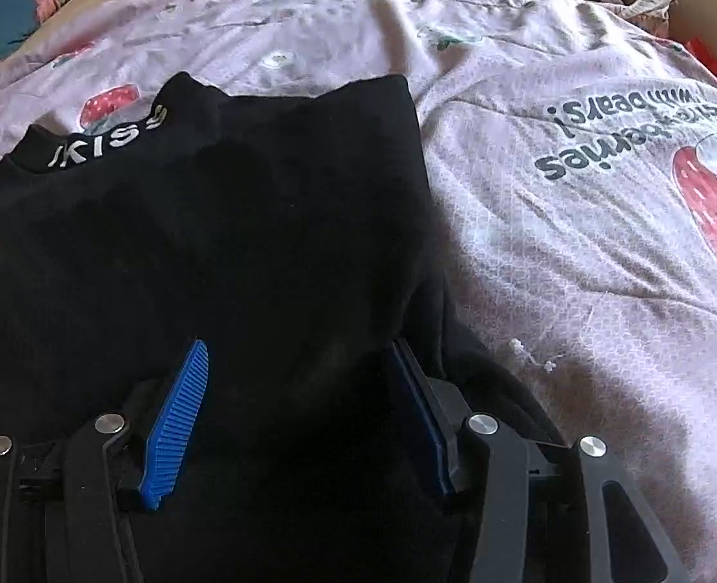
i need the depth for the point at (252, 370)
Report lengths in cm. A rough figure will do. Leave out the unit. 12
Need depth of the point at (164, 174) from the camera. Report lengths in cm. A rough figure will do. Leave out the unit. 18
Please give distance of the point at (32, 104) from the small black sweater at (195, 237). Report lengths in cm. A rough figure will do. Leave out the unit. 35
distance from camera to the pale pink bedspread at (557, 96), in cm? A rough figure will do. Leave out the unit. 20
